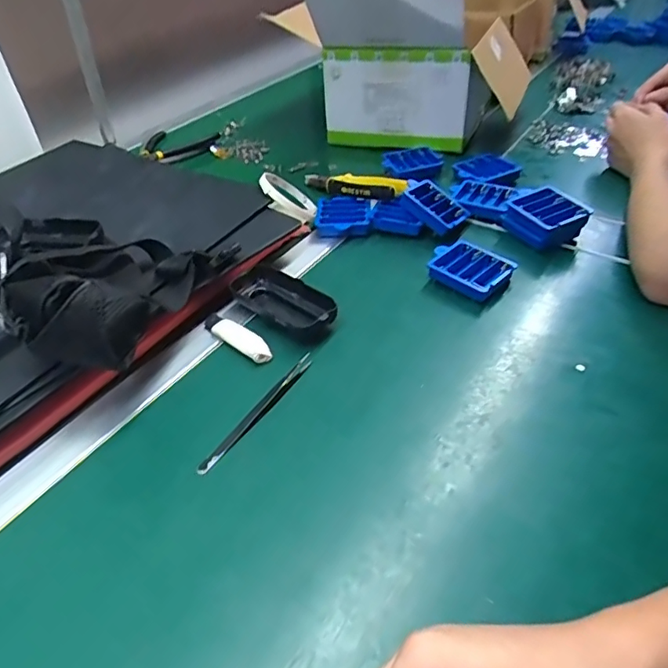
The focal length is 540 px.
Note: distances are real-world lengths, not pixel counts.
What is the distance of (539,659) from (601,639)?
0.097 ft

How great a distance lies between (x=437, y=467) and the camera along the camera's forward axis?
39.1cm

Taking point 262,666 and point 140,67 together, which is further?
point 140,67

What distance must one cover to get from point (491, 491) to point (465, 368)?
11.8 cm

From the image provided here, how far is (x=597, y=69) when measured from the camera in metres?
0.828

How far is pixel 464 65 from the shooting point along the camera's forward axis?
0.659 meters

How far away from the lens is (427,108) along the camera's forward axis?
74.9 cm

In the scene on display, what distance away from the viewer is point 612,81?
755 mm

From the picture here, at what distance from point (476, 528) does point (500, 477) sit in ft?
0.136

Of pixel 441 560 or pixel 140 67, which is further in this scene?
pixel 140 67

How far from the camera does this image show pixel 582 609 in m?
0.314

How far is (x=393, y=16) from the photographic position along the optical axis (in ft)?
2.057

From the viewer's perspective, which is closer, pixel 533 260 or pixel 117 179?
pixel 533 260

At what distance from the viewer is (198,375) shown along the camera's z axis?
1.577 feet

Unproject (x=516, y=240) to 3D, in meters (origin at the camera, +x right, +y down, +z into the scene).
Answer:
(0.197, -0.101, 0.579)

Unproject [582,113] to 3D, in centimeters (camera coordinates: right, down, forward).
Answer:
(34.7, -30.8, 74.9)

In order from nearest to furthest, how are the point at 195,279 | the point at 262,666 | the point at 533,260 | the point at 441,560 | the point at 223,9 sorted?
the point at 262,666, the point at 441,560, the point at 195,279, the point at 533,260, the point at 223,9

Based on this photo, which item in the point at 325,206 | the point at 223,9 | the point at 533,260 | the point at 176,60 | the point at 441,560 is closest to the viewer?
the point at 441,560

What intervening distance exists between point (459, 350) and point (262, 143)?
501 mm

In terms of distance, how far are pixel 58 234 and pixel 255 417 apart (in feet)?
0.911

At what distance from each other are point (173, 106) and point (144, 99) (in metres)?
0.105

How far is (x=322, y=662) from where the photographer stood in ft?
0.982

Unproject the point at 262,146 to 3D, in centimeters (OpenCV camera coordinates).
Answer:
(-10.9, -28.4, 81.3)
